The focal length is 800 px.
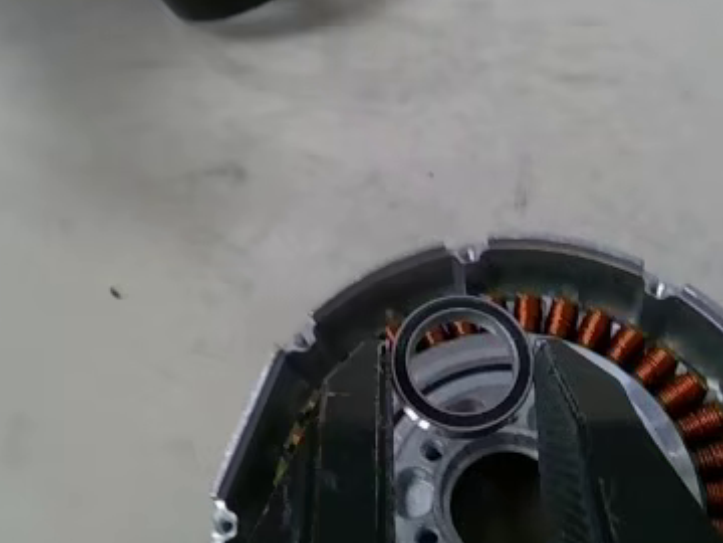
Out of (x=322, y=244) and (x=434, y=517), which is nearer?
(x=434, y=517)

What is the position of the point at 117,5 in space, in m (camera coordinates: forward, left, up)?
(0.261, 0.081, 0.089)

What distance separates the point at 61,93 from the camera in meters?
0.24

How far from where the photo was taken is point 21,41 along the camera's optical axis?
10.22 inches

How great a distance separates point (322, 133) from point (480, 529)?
0.12 metres

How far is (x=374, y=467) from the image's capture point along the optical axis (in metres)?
0.08

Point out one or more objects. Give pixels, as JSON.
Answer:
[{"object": "small dark ring", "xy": [460, 369]}]

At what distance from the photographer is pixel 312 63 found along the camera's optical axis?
223 millimetres

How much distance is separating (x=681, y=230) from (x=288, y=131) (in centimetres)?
10.1

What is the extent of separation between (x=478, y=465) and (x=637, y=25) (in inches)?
5.47

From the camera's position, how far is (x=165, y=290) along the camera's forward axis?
0.607 feet

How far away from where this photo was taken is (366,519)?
7.0 cm

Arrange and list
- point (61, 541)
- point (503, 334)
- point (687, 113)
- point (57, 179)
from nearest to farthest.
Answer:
point (503, 334) < point (61, 541) < point (687, 113) < point (57, 179)

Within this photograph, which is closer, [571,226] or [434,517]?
[434,517]

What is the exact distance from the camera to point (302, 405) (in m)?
0.14

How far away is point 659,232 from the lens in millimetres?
165

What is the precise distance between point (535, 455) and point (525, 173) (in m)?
0.09

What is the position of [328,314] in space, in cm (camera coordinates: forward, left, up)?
(13.6, 0.5, -0.7)
